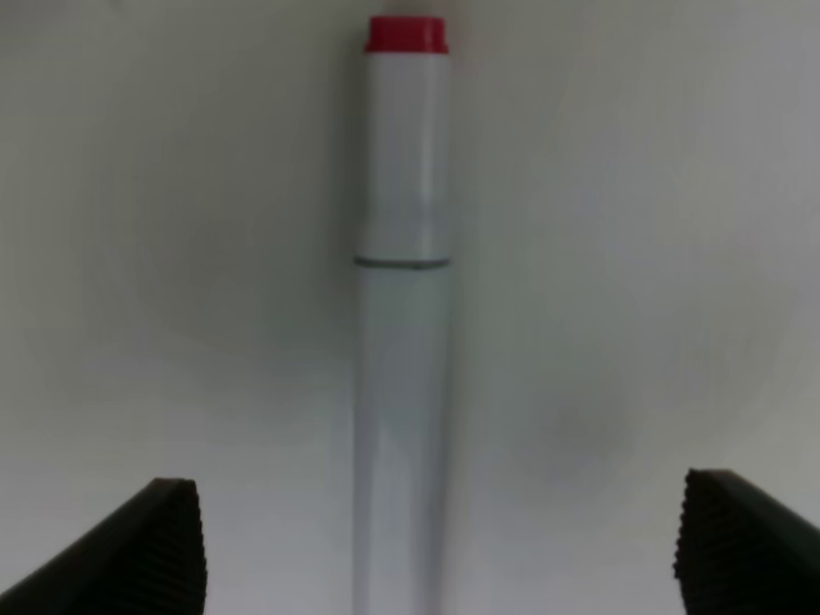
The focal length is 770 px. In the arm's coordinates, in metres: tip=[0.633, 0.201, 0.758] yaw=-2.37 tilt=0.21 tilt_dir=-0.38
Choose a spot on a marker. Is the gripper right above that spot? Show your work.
Marker: pixel (404, 256)
Going straight down, the gripper lands at: (443, 457)
Error right in the image ≈ -0.006 m
Error up in the image ≈ 0.037 m
Image right, in the arm's axes = (cos(yaw), sin(yaw)) = (cos(-2.37), sin(-2.37)) = (-0.717, -0.697)
Image up, in the arm's axes = (-sin(yaw), cos(yaw)) = (0.697, -0.717)
Move = error right × image right + error up × image up = -0.006 × (-0.717, -0.697) + 0.037 × (0.697, -0.717) = (0.030, -0.022) m
Goal = tip + move = (0.633, 0.201) + (0.030, -0.022) = (0.663, 0.179) m
Length of the move = √(0.030² + (-0.022)²) = 0.037 m
Lined up (within 0.02 m)? 0.037 ≥ 0.02, so no
